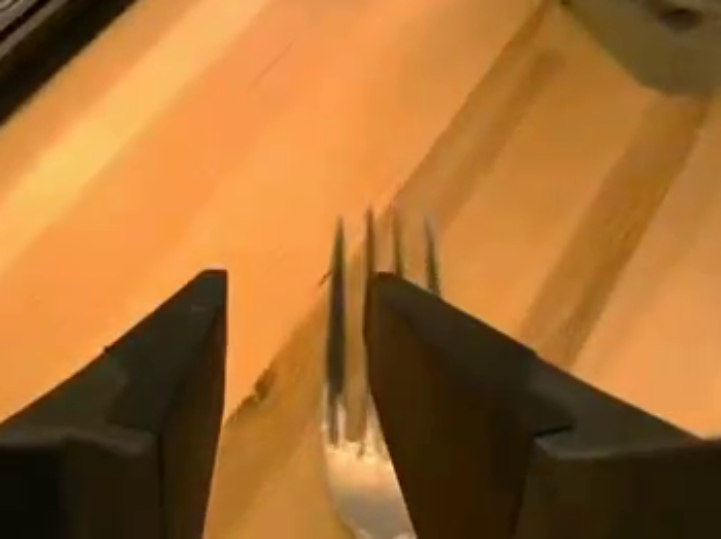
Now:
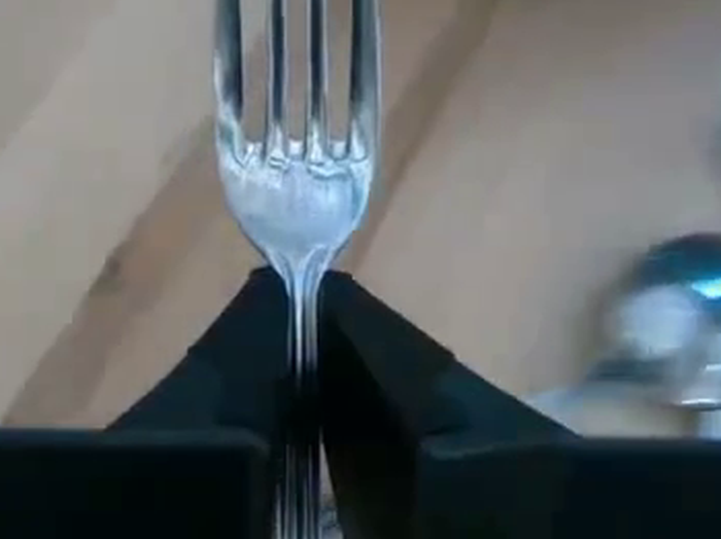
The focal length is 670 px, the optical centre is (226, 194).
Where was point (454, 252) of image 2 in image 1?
[677, 393]
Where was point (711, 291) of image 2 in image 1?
out of view
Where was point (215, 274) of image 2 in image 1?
hidden
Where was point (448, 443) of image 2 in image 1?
on the gripper
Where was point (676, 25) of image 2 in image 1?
out of view
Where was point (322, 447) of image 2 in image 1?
on the gripper
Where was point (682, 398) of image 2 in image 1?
out of view
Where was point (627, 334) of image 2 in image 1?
out of view
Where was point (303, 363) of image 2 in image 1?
on the gripper
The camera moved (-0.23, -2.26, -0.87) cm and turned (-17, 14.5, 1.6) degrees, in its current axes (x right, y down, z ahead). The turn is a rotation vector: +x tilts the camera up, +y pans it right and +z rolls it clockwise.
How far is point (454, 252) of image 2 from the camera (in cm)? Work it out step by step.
In image 1: (677, 393)
Lens distortion: small
Corrected for the turn = (677, 393) rotated by (17, -14.5, -1.6) degrees = (453, 168)
Shift in y = 168 - 252 = -84 px
Pixels from centre = 168 - 194 = -26 px
Depth = (focal length * move down - pixels from centre * move ahead) / shift = (670 * (-2.26) - (-26) * (-0.87)) / (-84) = (-1514.2 - 22.62) / (-84) = -1536.82 / (-84) = 18.3 cm
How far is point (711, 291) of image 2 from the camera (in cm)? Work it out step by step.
In image 1: out of view, so can't triangulate
Depth ≈ 17.4 cm
